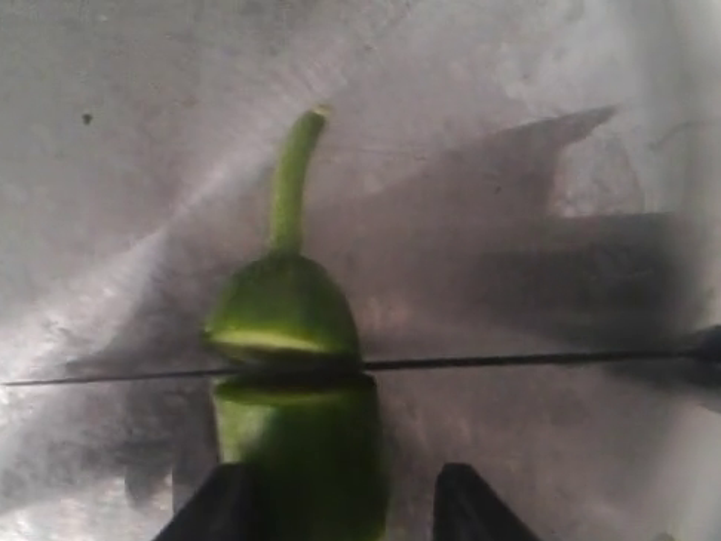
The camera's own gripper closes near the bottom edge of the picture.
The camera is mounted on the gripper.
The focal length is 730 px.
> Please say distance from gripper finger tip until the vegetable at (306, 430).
Close to 1.7 centimeters.
